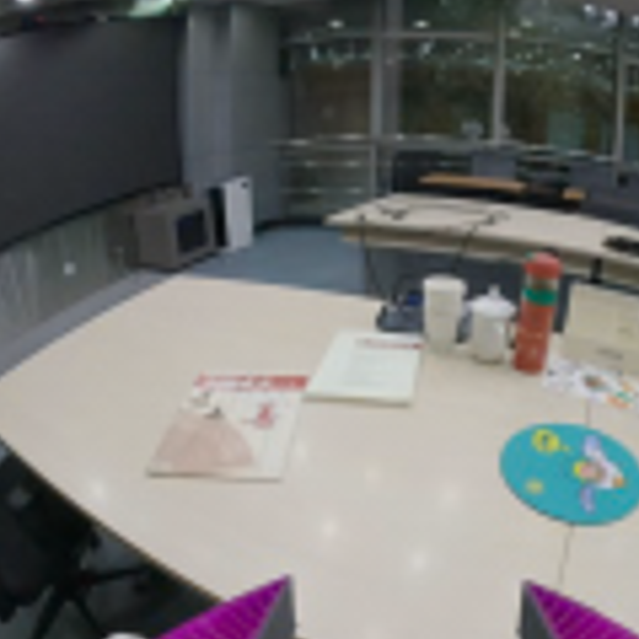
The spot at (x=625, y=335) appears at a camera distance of 81.8 centimetres.
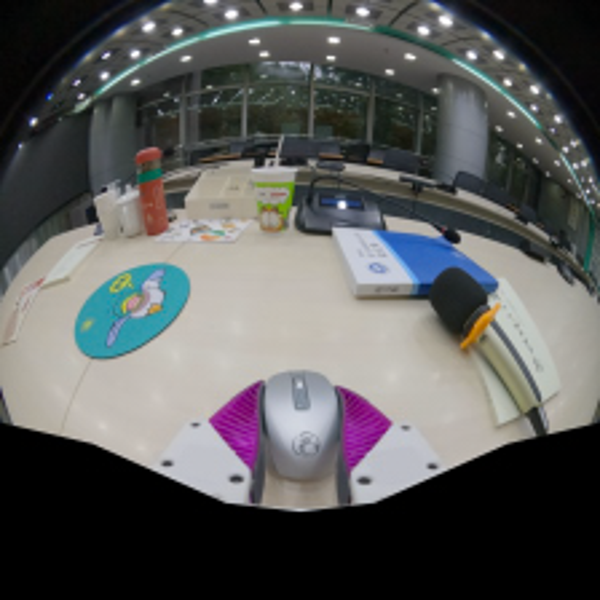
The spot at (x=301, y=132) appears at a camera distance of 396.1 centimetres.
